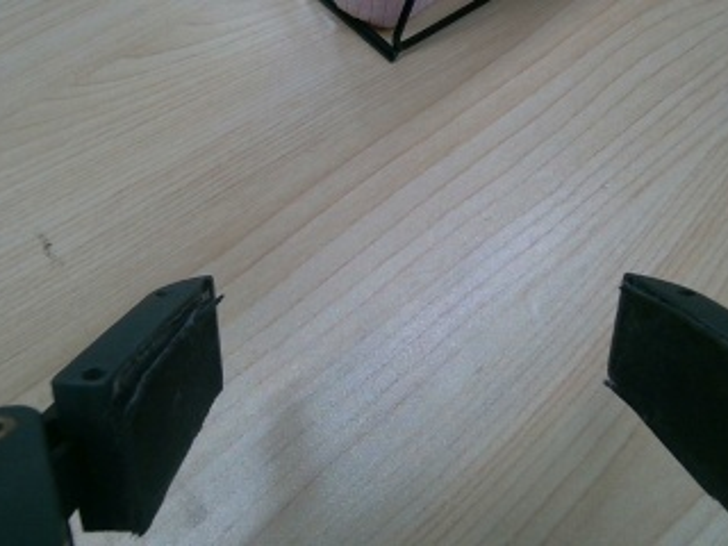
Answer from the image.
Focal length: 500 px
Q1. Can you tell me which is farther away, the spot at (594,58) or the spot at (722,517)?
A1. spot at (594,58)

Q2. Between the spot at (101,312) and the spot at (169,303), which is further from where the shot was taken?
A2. spot at (101,312)

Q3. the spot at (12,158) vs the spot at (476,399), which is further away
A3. spot at (12,158)

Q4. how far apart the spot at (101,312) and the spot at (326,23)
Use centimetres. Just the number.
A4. 14.5

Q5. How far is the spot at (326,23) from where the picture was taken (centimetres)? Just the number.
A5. 20.8

